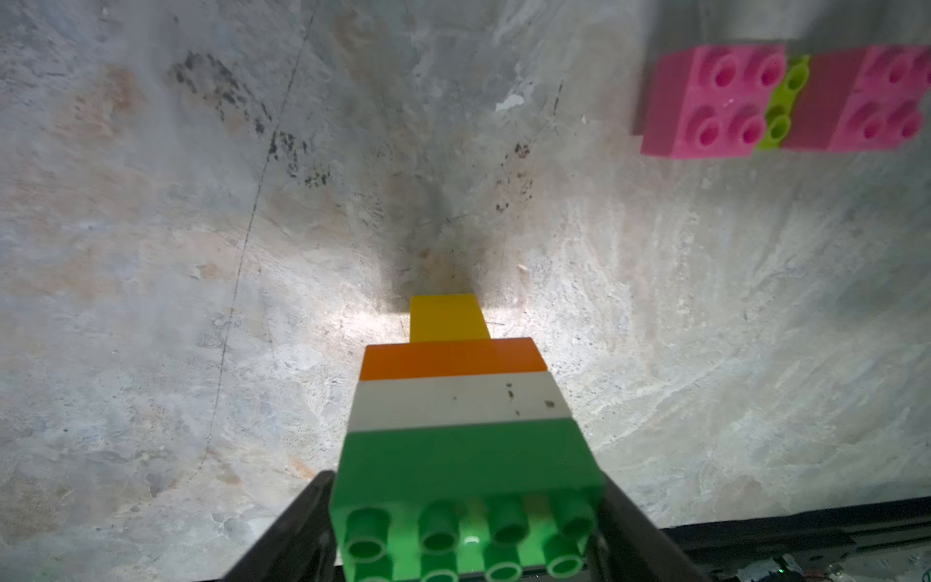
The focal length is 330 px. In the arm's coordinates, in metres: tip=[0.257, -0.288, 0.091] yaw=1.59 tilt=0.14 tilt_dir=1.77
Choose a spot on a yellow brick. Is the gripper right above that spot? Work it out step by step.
Yellow brick: at (447, 318)
Spot straight below the gripper: (460, 482)
Error right in the image ≈ 0.002 m
Error up in the image ≈ 0.020 m
Image right, in the arm's axes = (cos(yaw), sin(yaw)) = (cos(1.59), sin(1.59)) = (-0.019, 1.000)
Image up, in the arm's axes = (-sin(yaw), cos(yaw)) = (-1.000, -0.019)
Move = error right × image right + error up × image up = 0.002 × (-0.019, 1.000) + 0.020 × (-1.000, -0.019) = (-0.020, 0.002) m
Target = tip + move = (0.257, -0.288) + (-0.020, 0.002) = (0.237, -0.286) m
Length of the move = √((-0.020)² + 0.002²) = 0.02010 m
Lined up (within 0.02 m)? 0.02010 ≥ 0.02, so no
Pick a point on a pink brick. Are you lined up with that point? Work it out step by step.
Pink brick: at (713, 86)
Spot straight below the gripper: (460, 482)
Error right in the image ≈ 0.090 m
Error up in the image ≈ 0.098 m
Image right, in the arm's axes = (cos(yaw), sin(yaw)) = (cos(1.59), sin(1.59)) = (-0.019, 1.000)
Image up, in the arm's axes = (-sin(yaw), cos(yaw)) = (-1.000, -0.019)
Move = error right × image right + error up × image up = 0.090 × (-0.019, 1.000) + 0.098 × (-1.000, -0.019) = (-0.100, 0.088) m
Target = tip + move = (0.257, -0.288) + (-0.100, 0.088) = (0.157, -0.200) m
Length of the move = √((-0.100)² + 0.088²) = 0.133 m
Lined up (within 0.02 m)? 0.133 ≥ 0.02, so no
